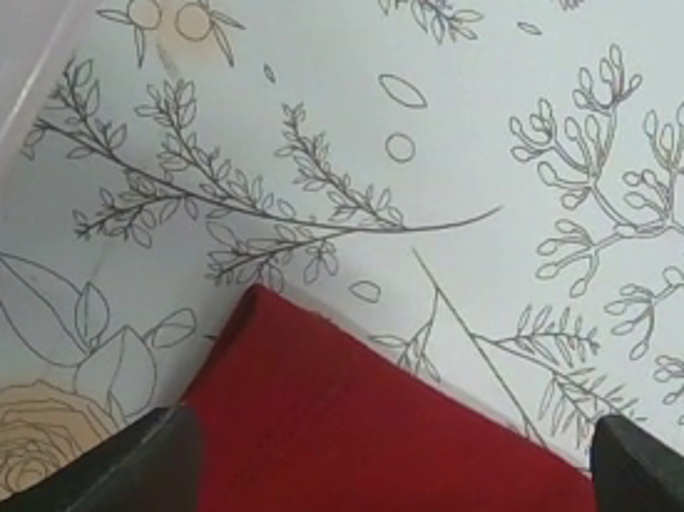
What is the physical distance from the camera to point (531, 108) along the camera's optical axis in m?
0.210

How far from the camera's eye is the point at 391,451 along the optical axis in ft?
0.689

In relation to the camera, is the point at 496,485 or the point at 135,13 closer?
the point at 135,13

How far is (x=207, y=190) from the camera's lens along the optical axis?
0.192m

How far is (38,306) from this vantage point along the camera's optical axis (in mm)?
186

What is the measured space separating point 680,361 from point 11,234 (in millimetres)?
154

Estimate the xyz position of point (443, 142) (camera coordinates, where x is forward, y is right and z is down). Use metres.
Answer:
(0.205, 0.021, -0.023)

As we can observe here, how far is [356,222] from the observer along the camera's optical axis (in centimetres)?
20.2

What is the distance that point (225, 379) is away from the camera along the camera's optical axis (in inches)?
7.71

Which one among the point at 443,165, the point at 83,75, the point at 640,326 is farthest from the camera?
the point at 640,326

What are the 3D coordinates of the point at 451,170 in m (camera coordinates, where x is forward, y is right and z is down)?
(0.207, 0.023, -0.018)

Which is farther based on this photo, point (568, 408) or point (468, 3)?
point (568, 408)

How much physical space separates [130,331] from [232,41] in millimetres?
59

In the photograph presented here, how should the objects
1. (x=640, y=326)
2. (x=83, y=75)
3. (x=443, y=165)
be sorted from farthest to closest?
(x=640, y=326), (x=443, y=165), (x=83, y=75)

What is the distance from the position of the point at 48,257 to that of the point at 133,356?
25 millimetres

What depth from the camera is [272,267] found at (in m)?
0.198

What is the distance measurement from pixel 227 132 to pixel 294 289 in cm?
3.4

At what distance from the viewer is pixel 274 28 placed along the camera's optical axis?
0.191 m

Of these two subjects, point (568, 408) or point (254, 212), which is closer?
point (254, 212)

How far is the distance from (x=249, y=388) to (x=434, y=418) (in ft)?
0.139

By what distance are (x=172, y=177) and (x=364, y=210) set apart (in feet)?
0.129

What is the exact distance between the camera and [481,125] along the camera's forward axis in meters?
0.207

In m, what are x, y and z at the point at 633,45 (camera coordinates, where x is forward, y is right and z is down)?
(0.215, 0.064, -0.046)
